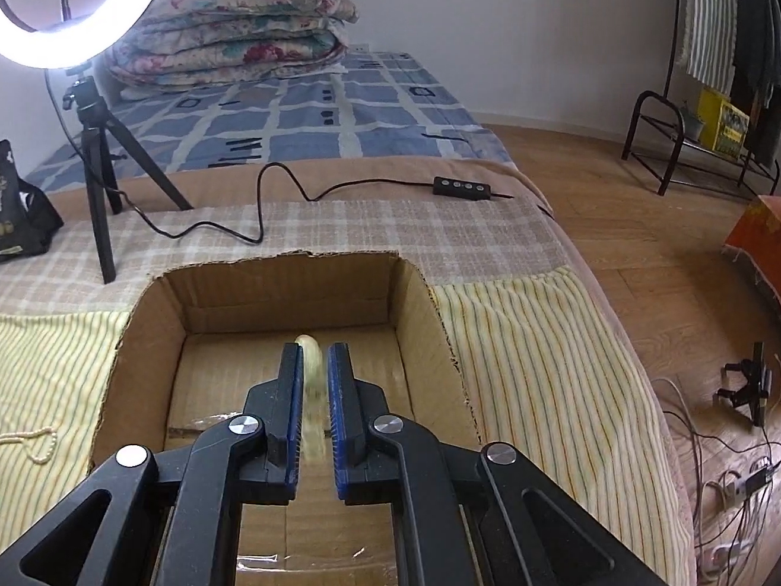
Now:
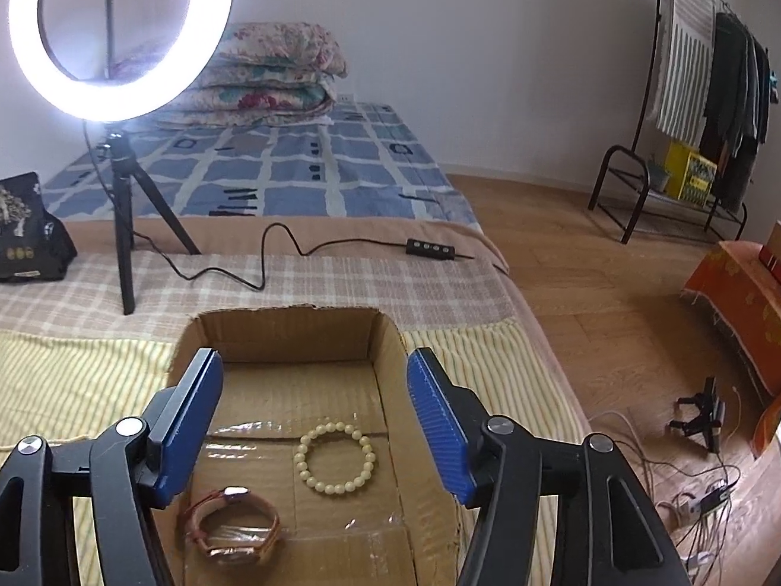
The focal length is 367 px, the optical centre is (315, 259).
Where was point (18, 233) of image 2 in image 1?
out of view
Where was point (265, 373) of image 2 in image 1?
[255, 345]
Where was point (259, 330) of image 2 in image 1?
[242, 289]
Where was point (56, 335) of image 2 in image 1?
[31, 312]
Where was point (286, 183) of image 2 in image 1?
[296, 129]
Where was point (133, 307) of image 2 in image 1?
[113, 275]
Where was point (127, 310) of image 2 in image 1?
[107, 279]
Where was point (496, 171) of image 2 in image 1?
[524, 119]
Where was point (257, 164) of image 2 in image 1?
[264, 114]
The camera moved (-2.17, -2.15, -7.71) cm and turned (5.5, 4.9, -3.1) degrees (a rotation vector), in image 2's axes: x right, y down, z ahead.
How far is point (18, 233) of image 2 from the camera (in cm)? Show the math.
Same point in image 1: out of view, so can't triangulate
Depth by eye ≈ 37.5 cm
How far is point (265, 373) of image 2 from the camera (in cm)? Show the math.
Same point in image 1: (255, 345)
Lens distortion: small
Without the rotation = (255, 345) rotated by (-5.5, -4.9, 3.1) degrees = (214, 381)
Disparity in x = 214 − 265 = -51 px
Pixels from centre = 214 − 315 = -101 px
Depth = (focal length × move right − pixels from centre × move ahead) / disparity = (367 × (-2.17) − (-101) × (-7.71)) / (-51) = (-796.39 − 778.71) / (-51) = -1575.1 / (-51) = 30.9 cm
